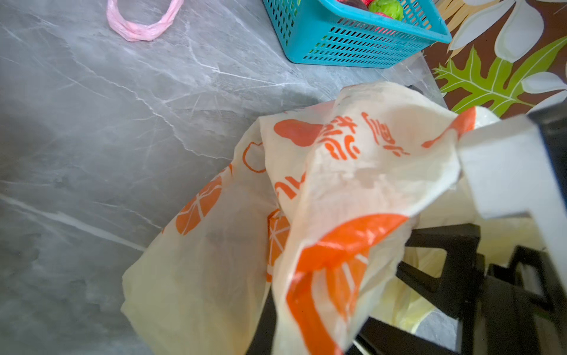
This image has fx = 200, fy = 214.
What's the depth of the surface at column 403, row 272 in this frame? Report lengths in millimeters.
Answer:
161 mm
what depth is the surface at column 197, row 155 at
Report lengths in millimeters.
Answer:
197 mm
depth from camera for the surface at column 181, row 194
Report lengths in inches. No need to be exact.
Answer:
7 in
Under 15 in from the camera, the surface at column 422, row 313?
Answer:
Yep
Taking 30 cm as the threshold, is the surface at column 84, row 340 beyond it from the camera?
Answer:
Nope
